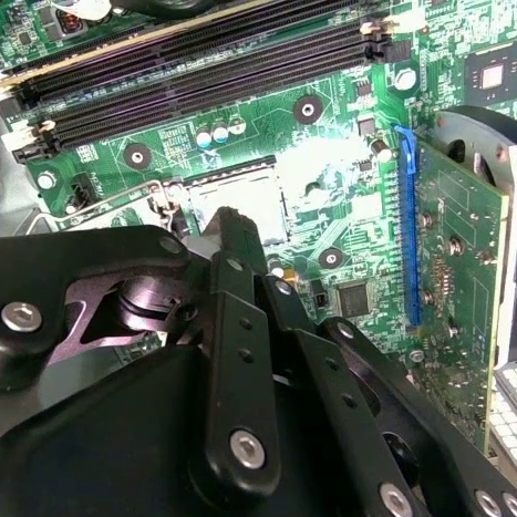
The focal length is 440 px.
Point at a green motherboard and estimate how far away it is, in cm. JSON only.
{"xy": [299, 154], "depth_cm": 19.1}
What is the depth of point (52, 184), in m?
0.199
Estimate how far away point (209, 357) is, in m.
0.080
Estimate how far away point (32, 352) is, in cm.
6.8
